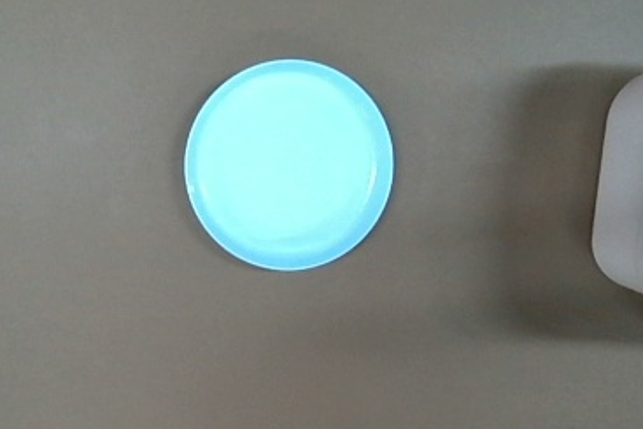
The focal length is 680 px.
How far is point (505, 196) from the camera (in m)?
0.63
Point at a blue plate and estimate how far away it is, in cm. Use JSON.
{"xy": [291, 151], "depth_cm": 61.5}
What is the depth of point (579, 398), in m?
0.66
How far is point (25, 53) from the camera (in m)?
0.60
